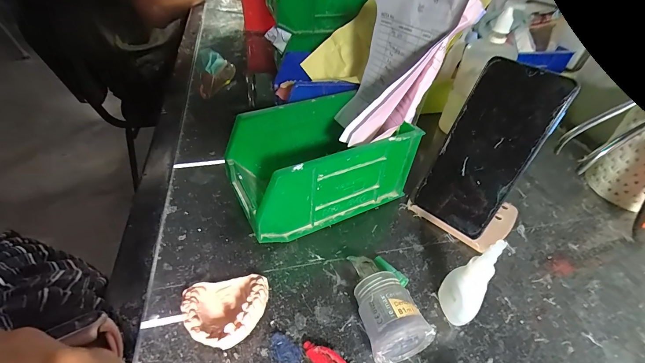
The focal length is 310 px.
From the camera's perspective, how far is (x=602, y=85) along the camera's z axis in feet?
1.559

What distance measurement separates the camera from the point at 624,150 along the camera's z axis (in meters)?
0.334

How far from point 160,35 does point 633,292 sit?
1237mm

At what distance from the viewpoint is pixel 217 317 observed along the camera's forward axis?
235 millimetres

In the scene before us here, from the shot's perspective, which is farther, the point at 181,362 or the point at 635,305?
the point at 635,305

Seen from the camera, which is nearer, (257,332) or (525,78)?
(257,332)

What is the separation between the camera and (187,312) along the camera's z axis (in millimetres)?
222

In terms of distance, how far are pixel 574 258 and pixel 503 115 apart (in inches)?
6.39

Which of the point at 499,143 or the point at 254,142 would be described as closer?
the point at 499,143

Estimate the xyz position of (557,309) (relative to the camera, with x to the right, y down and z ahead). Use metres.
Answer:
(0.200, 0.108, 0.261)

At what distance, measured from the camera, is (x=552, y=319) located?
254 mm

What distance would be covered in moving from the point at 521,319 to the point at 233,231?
264mm

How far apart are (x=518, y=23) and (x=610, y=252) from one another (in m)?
0.369

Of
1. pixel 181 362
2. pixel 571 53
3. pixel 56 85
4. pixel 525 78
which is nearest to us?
pixel 181 362

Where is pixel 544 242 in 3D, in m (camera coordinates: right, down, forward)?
(0.226, 0.062, 0.312)

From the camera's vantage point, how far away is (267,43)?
2.478ft

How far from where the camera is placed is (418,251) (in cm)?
29.7

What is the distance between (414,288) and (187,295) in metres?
0.187

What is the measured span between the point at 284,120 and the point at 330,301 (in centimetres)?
17.8

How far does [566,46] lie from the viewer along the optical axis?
1.579 ft

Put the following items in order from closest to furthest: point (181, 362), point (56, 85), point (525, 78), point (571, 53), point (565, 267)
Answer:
point (181, 362) < point (525, 78) < point (565, 267) < point (571, 53) < point (56, 85)

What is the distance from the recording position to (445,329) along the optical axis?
244 millimetres

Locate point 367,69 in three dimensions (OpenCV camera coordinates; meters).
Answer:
(0.048, -0.118, 0.325)
